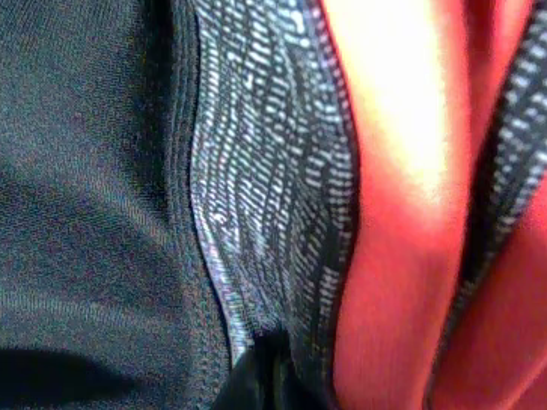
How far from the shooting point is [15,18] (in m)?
0.106

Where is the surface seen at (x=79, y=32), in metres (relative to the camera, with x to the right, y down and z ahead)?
(-0.042, -0.037, 0.106)

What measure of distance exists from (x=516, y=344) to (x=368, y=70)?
47 mm

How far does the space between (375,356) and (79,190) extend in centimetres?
7.8

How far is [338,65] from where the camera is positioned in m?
0.066

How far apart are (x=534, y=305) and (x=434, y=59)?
38 millimetres

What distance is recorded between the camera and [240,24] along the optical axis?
8.2 cm

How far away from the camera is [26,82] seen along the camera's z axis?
110 millimetres

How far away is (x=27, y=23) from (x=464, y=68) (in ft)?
0.301

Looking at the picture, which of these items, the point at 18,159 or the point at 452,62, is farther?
the point at 18,159

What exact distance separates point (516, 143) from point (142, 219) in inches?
3.18

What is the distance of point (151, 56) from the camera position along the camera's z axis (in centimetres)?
10.5

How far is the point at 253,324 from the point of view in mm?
106

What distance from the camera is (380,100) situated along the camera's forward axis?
0.065 metres

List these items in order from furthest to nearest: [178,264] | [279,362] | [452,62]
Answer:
[178,264], [279,362], [452,62]

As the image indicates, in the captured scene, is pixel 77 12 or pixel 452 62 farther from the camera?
pixel 77 12

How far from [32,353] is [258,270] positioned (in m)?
0.077

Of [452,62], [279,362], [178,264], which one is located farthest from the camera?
[178,264]

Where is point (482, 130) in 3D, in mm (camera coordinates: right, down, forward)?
(29, -10, 68)

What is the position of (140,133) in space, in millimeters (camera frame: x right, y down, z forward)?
(-30, -16, 110)

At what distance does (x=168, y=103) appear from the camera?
0.107 meters

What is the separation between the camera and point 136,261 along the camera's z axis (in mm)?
118

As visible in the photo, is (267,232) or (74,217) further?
(74,217)
